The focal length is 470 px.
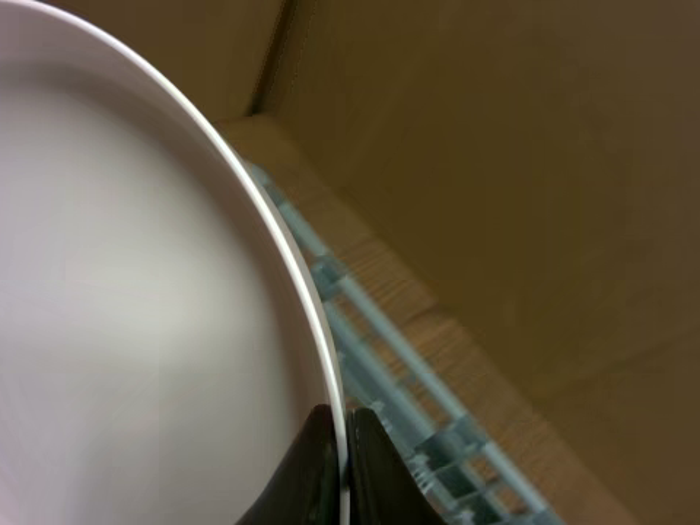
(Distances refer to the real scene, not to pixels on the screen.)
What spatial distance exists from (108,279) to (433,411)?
0.36m

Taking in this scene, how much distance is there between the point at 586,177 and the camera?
1.388ft

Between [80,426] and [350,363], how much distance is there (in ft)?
1.02

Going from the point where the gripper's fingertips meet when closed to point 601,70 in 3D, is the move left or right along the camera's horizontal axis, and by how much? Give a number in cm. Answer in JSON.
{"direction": "right", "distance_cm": 20.7}

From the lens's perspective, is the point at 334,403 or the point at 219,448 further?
the point at 219,448

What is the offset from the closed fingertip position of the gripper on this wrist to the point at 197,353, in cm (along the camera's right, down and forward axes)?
(-4.1, -0.9, 3.6)

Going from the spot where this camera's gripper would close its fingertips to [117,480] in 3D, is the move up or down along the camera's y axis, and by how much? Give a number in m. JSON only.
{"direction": "down", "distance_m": 0.031}

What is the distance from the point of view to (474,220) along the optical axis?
50.7cm

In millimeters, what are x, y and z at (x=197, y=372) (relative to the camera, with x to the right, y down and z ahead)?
(-43, 31, 132)

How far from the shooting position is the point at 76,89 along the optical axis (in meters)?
0.12

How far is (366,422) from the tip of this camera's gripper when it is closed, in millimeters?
13

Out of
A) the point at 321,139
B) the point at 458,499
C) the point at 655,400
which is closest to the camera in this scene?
the point at 458,499

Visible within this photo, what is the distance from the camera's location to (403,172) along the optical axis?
0.54m

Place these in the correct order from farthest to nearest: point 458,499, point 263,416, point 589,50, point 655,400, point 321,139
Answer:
point 321,139 → point 655,400 → point 458,499 → point 589,50 → point 263,416

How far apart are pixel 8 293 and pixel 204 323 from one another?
66 millimetres

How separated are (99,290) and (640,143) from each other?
41.4cm

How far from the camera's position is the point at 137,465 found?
0.14 metres

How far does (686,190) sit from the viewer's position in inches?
15.00

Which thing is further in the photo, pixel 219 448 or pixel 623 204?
pixel 623 204

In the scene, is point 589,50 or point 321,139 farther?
point 321,139

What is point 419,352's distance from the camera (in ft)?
1.71

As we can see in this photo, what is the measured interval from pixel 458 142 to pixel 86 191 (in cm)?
41.3

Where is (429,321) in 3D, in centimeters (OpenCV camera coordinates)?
(9.2, 6.9, 55.3)

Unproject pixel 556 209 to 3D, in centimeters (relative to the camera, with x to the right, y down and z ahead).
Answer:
(19.5, -5.0, 45.0)

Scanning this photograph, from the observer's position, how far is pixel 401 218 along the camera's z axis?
56.5cm

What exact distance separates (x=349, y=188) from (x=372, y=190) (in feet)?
0.12

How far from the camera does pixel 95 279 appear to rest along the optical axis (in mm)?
136
